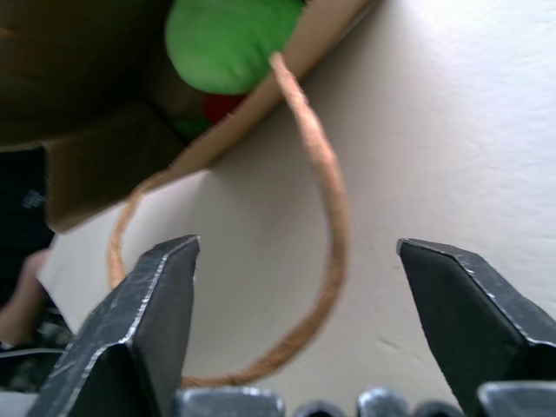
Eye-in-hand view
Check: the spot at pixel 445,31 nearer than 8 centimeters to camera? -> No
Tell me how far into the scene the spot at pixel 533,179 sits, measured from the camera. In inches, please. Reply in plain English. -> Along the camera's viewing axis, the spot at pixel 533,179 is 4.6 inches out.
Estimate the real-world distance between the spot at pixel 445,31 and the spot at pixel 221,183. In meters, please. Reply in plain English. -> As the crow flies, the spot at pixel 445,31 to the spot at pixel 221,183 is 0.174 meters.
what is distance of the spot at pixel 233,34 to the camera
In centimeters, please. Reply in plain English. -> The camera is separated from the spot at pixel 233,34 by 16.8 centimeters.
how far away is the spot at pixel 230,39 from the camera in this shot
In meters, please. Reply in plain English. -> In this image, the depth of the spot at pixel 230,39 is roughly 0.168 meters.
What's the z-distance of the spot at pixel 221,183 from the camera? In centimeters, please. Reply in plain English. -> The camera is separated from the spot at pixel 221,183 by 26.7 centimeters.
